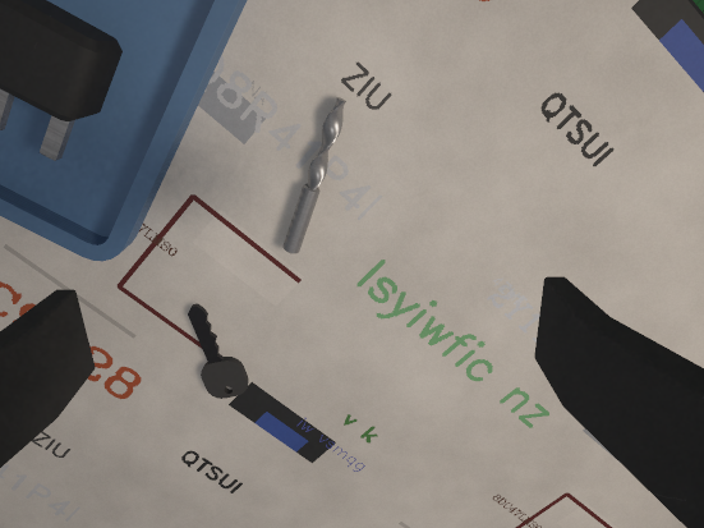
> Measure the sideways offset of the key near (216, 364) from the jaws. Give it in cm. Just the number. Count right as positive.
-5
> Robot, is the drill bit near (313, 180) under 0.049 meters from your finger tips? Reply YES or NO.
NO.
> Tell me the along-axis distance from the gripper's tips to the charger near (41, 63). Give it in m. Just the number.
0.07
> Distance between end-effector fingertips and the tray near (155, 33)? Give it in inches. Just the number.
5
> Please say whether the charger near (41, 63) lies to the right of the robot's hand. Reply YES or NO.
NO.
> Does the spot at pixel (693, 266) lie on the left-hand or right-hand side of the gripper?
right
